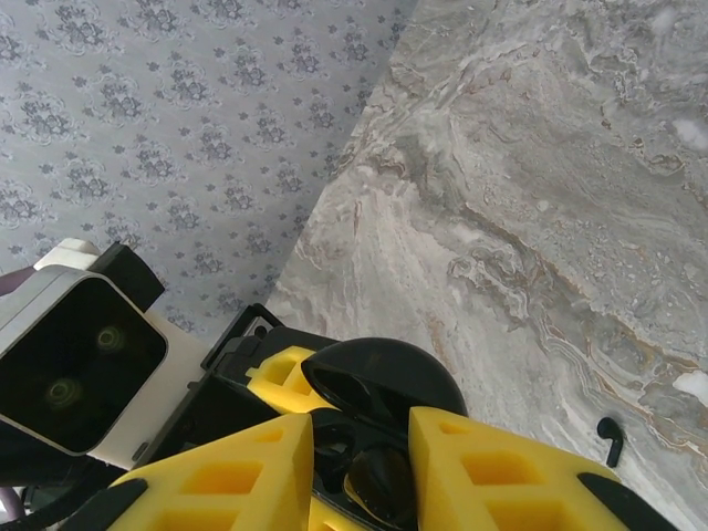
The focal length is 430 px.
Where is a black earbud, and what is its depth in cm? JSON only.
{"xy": [608, 428], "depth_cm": 29.1}
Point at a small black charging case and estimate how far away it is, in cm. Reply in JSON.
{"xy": [374, 378], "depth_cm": 9.7}
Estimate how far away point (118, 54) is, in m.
0.526
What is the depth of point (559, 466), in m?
0.064
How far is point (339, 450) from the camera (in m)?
0.107
